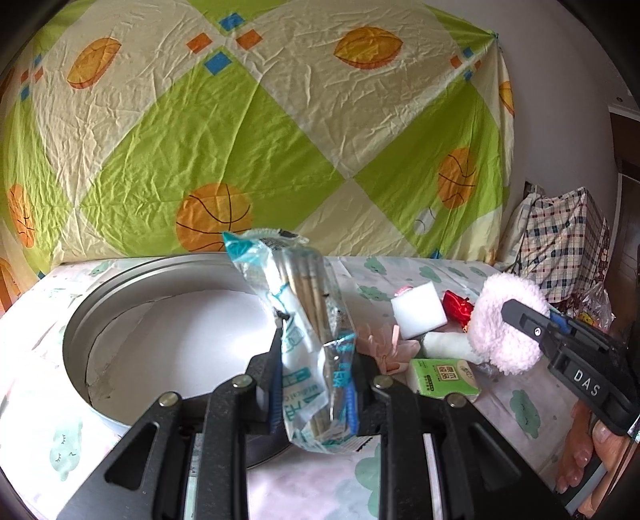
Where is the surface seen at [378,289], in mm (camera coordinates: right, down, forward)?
(111, 27, 405)

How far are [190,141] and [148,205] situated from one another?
138 millimetres

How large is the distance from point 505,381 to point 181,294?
1.466 ft

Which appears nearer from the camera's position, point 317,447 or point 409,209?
point 317,447

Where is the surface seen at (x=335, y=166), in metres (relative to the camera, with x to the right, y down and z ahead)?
(0.042, -0.198, 0.420)

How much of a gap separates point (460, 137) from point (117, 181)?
751 millimetres

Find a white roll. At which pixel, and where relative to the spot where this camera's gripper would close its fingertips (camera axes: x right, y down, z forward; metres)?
(444,346), offset (0.142, 0.044, 0.097)

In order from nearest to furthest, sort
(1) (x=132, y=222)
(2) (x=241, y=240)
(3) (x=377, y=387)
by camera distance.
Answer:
(3) (x=377, y=387) < (2) (x=241, y=240) < (1) (x=132, y=222)

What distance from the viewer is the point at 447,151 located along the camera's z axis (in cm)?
46.3

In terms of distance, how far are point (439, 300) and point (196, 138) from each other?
435 millimetres

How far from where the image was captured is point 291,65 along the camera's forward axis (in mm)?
309

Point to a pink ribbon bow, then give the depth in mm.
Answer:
(384, 348), 212 mm

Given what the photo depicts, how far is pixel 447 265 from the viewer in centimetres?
55.3

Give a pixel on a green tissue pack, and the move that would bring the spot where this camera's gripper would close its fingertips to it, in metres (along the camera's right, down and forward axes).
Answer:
(444, 378), offset (0.122, 0.062, 0.057)

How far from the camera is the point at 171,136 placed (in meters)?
0.32

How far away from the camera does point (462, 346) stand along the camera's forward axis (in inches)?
8.42

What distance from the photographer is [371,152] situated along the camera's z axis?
41.9 cm

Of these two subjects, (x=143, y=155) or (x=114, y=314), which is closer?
(x=114, y=314)

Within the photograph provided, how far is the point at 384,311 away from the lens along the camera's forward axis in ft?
1.11

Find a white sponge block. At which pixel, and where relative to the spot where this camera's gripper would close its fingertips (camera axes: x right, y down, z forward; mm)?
(418, 316), offset (121, 15, 128)

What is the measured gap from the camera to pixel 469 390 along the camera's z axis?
173 millimetres

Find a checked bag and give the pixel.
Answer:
(560, 248)
